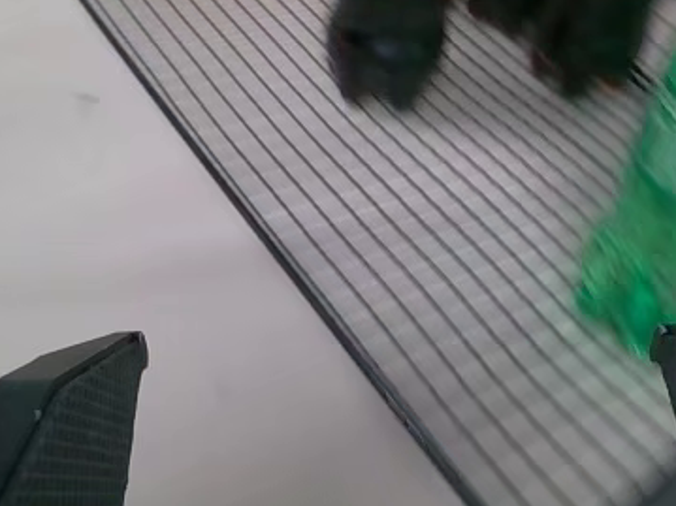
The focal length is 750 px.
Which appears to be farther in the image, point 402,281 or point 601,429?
point 402,281

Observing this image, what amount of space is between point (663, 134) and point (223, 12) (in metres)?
0.274

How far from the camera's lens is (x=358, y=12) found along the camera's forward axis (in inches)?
13.77

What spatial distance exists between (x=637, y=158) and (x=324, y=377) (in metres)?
0.128

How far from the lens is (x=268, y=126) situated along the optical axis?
0.359 meters

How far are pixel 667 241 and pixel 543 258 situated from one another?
76 millimetres

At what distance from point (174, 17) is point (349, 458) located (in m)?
0.283

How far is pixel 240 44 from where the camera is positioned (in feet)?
1.338

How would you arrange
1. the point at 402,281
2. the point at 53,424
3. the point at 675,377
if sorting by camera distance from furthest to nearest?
the point at 402,281 > the point at 675,377 > the point at 53,424

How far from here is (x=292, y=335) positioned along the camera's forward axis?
0.267 meters

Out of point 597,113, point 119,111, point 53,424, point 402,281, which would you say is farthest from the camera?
point 597,113

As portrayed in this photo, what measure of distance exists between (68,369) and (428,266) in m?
0.236

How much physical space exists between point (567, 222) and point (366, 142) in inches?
3.99

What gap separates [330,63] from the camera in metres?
0.382

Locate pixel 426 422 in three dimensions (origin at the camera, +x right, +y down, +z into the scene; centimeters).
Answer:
(3.0, 5.7, 24.8)

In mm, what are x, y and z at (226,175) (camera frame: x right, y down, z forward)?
(-48, -34, 328)

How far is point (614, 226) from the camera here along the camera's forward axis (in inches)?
10.44

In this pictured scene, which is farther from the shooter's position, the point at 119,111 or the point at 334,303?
the point at 119,111

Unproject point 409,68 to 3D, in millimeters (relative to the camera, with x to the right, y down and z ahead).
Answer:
(35, -88, 363)

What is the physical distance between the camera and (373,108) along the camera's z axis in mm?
384

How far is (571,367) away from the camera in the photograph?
277 millimetres

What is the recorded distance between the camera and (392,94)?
0.373 m
